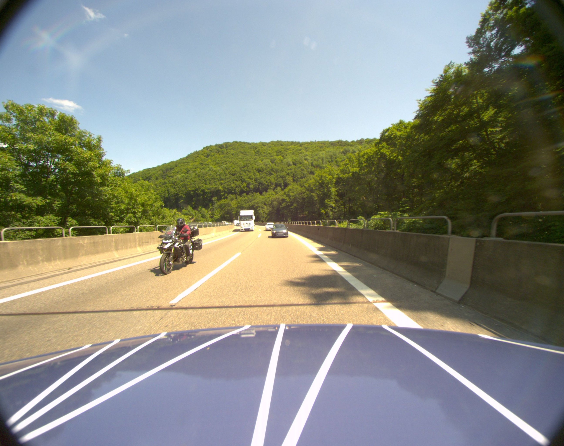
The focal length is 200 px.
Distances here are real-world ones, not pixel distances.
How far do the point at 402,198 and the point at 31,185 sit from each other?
50509mm

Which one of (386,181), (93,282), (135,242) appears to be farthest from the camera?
(386,181)

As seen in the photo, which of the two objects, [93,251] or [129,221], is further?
[129,221]

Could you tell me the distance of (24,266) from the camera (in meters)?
6.18

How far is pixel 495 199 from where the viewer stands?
45.3 feet

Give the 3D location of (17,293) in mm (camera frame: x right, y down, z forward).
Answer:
(-6950, 1795, 5186)

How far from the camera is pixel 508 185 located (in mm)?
14061

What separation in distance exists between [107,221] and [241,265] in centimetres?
2025

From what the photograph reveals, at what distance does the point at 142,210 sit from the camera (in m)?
20.4

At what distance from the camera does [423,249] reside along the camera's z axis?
4.50 metres

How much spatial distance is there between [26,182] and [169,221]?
49.2 feet

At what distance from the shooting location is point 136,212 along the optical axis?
17129 mm

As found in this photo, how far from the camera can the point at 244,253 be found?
36.1 feet

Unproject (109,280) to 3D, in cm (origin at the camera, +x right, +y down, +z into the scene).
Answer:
(-545, 173, 620)

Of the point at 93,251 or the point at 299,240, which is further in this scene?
the point at 299,240

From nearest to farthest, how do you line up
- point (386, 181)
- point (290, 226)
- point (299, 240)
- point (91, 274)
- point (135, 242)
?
point (91, 274)
point (135, 242)
point (299, 240)
point (290, 226)
point (386, 181)

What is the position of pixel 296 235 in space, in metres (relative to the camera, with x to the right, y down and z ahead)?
(1.42, 1.07, 20.91)

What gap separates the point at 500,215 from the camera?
15.0 m

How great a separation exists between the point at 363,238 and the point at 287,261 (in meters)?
3.21

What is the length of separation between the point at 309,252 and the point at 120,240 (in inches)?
374

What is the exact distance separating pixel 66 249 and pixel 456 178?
27588 mm

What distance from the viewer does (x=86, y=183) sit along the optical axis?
14.8 m
